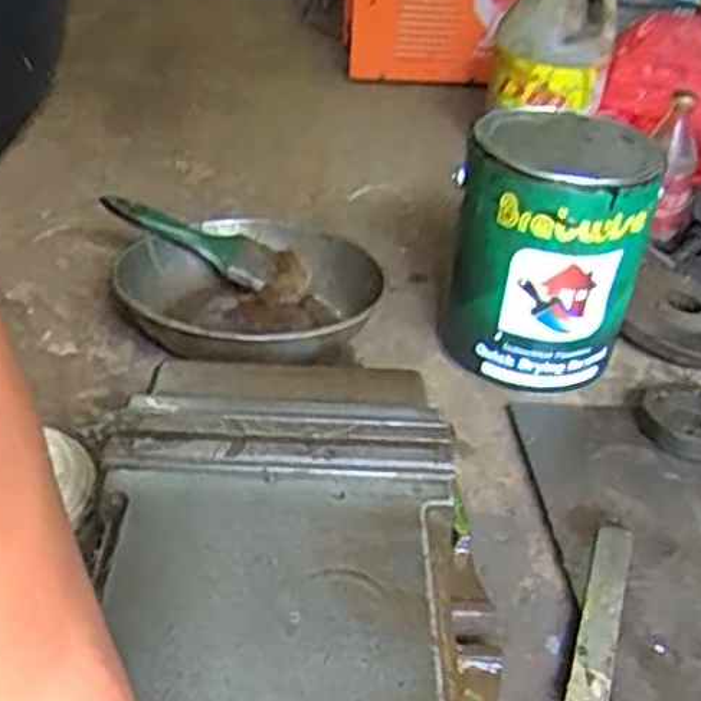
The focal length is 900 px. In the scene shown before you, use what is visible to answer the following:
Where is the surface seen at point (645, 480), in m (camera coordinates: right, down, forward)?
(0.239, 0.105, 0.724)

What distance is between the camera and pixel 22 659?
0.826 feet

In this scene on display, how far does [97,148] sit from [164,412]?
0.80m

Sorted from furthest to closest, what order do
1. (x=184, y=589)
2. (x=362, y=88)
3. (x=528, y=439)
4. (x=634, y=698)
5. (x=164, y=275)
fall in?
(x=362, y=88) → (x=164, y=275) → (x=528, y=439) → (x=634, y=698) → (x=184, y=589)

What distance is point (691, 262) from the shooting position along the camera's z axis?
98.6 cm

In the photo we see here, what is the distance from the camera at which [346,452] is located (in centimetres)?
52.3

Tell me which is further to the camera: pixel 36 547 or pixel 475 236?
pixel 475 236

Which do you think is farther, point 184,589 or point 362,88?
point 362,88

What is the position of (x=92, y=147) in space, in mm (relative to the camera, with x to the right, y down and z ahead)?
(-357, -281, 1250)

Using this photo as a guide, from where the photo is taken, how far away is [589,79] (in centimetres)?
114.1

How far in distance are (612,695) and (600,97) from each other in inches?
32.31

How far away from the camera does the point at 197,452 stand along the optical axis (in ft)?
1.70

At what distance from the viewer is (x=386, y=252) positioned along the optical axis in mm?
1054

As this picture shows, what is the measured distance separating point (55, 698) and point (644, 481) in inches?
22.16

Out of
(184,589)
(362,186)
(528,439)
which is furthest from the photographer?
(362,186)

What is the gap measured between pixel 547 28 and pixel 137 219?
1.884 feet

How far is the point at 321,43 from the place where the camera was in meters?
1.75

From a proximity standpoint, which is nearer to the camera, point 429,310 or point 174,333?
point 174,333

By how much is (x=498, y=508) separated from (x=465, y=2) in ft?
3.10

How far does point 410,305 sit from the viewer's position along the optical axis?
0.95 meters

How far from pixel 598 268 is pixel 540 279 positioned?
4.8 centimetres

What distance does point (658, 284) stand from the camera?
3.105 feet

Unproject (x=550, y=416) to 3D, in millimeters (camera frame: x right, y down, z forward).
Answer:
(179, 59, 799)
